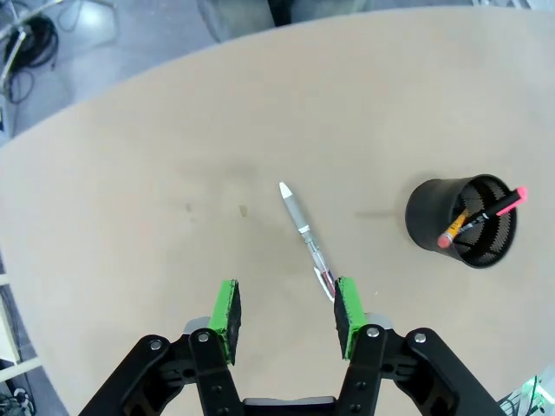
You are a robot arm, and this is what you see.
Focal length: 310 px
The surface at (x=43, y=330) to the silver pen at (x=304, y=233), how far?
0.382 m

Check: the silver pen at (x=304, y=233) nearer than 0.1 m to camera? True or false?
false

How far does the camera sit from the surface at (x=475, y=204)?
0.275 m

